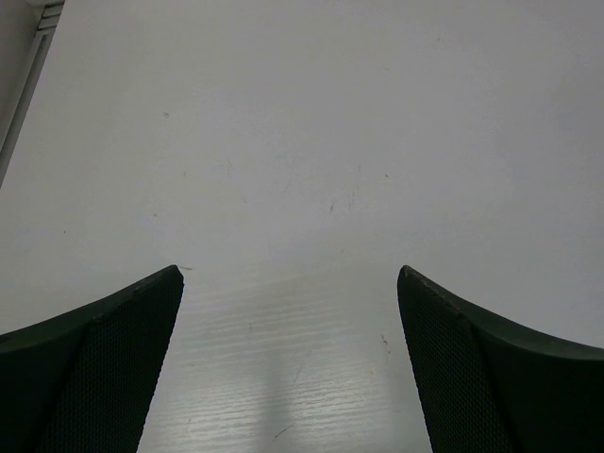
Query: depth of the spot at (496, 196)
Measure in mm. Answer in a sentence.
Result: Along the camera's viewing axis, the spot at (496, 196) is 254 mm out.
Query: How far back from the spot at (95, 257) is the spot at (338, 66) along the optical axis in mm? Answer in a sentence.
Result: Taking the spot at (95, 257) as the reference, the spot at (338, 66) is farther away by 71 mm.
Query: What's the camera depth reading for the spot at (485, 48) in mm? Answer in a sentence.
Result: Seen from the camera, the spot at (485, 48) lies at a depth of 330 mm.
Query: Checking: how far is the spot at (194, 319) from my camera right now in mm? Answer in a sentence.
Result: In camera coordinates, the spot at (194, 319) has a depth of 238 mm.
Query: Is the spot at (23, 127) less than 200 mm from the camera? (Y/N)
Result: N
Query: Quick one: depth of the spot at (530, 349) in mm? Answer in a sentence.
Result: Relative to the camera, the spot at (530, 349) sits at a depth of 67 mm.
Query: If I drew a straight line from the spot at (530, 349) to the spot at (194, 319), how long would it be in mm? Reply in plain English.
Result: Straight-line distance, the spot at (530, 349) to the spot at (194, 319): 207 mm.
